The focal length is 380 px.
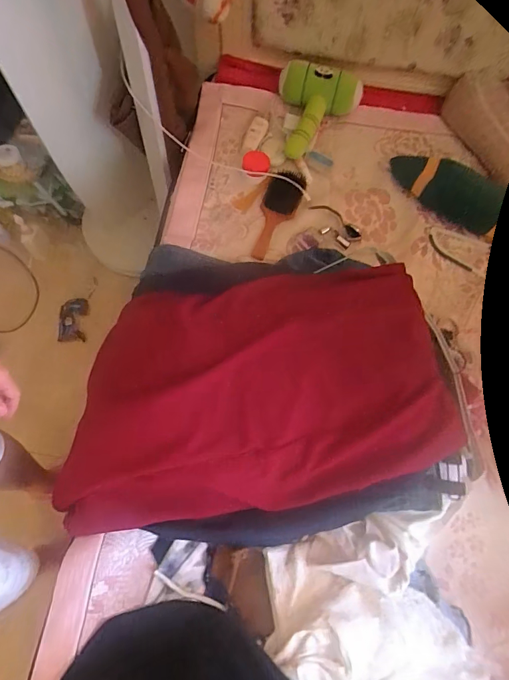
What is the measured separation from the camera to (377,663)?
0.49 m

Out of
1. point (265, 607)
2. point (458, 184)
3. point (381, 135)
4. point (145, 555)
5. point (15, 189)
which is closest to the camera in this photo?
point (265, 607)

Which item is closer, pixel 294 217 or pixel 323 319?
pixel 323 319

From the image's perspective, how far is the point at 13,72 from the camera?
2.472 ft

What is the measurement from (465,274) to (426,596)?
0.60m

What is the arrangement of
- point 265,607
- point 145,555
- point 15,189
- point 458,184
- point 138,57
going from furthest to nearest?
point 15,189 > point 458,184 > point 138,57 > point 145,555 > point 265,607

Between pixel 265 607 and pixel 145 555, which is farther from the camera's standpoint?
pixel 145 555

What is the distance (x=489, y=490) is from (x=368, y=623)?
0.31 meters

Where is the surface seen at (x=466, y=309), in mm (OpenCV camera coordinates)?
(429, -61, 762)

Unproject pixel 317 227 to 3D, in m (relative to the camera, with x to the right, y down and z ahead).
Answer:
(0.139, -0.245, 0.824)

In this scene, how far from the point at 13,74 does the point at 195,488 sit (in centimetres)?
87.0

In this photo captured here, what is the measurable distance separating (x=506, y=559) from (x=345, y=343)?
0.44m

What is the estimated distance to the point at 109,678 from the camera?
0.51 m

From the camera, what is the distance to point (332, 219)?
2.715ft

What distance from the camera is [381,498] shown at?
21.59 inches

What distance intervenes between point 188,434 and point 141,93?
2.325 feet

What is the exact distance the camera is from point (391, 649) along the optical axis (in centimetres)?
50.2

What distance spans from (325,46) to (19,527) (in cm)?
139.8

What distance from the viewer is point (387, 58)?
2.860 ft

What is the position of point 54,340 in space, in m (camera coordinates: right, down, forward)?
(-0.627, 0.001, 1.185)

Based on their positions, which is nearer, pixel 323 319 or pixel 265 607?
pixel 265 607

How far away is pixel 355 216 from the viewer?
82.7cm

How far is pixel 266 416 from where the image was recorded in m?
0.58
